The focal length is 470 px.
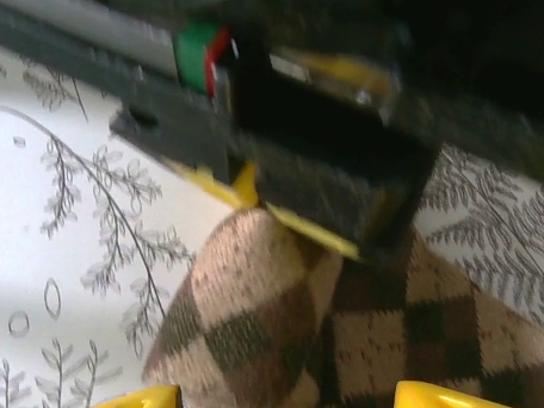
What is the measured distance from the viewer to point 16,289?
0.459 ft

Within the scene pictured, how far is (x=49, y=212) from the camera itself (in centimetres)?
15.1

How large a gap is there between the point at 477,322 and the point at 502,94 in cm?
11.8

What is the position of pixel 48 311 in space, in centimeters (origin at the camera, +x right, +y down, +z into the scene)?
(-6.7, 3.2, 13.8)

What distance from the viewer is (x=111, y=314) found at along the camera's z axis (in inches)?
5.51

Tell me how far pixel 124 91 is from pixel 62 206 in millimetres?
103

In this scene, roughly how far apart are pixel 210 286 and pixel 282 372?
1.03 inches

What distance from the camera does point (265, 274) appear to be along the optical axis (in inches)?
4.27

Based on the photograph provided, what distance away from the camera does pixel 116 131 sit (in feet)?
0.276

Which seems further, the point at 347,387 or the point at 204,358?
the point at 347,387

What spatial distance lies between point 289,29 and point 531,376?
13.8 centimetres

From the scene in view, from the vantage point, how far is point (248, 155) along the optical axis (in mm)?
62

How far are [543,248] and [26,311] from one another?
6.91 inches

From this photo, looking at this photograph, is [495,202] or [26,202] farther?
[495,202]

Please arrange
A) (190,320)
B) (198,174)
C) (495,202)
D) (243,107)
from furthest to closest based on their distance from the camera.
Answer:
(495,202) > (190,320) > (198,174) > (243,107)

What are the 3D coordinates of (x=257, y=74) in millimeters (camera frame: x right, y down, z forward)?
(-2, -15, 55)

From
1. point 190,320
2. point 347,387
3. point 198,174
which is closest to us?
point 198,174

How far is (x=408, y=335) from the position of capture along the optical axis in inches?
5.45

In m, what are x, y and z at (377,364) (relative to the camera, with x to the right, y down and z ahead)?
(0.031, 0.047, 0.134)

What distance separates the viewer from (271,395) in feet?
0.338

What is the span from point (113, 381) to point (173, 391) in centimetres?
5.5

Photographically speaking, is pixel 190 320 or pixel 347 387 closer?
pixel 190 320

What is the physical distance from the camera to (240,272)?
0.359 feet
